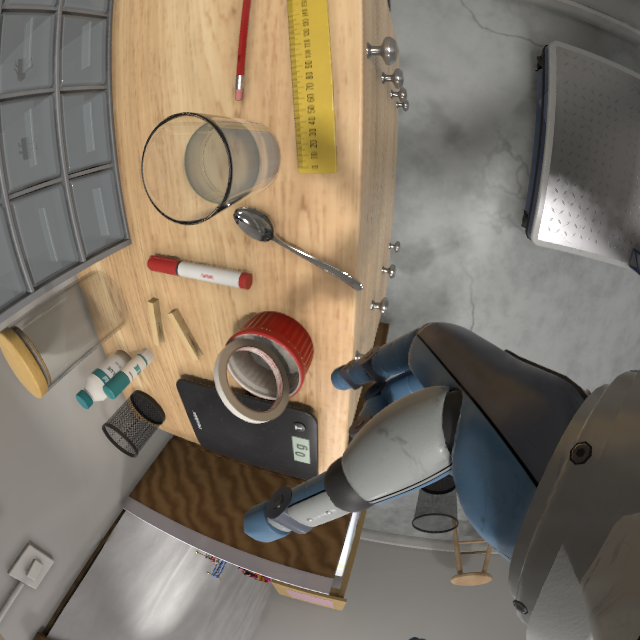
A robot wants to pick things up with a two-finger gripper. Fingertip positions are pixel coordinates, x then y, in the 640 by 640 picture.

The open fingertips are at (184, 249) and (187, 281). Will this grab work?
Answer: Yes

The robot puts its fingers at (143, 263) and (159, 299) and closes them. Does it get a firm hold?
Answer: No

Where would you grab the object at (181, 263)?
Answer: [[196, 252], [198, 283]]

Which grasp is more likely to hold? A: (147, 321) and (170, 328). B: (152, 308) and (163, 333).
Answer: A

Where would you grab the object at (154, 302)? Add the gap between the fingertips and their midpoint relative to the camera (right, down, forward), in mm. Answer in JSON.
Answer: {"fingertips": [[147, 315], [169, 327]], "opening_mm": 40, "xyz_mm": [-219, 2, 402]}

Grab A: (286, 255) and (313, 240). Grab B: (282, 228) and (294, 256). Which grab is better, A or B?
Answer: A

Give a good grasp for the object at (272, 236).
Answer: [[281, 253], [296, 230]]

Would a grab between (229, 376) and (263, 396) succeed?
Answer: No

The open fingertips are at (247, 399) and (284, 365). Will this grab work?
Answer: Yes

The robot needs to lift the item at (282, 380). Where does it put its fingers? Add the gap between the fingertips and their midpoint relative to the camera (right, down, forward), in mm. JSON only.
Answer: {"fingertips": [[240, 394], [256, 381]], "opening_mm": 33, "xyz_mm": [-69, 65, 300]}

